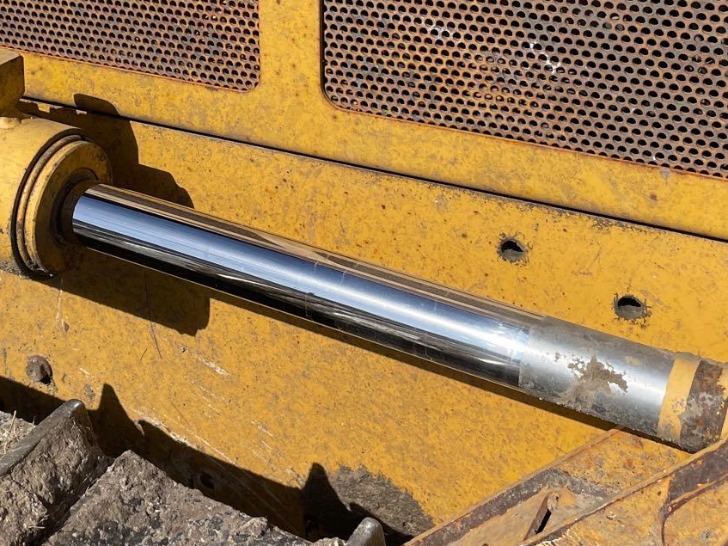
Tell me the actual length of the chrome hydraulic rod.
Somewhere around 35.1cm.
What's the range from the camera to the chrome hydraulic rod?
Roughly 90.7cm.
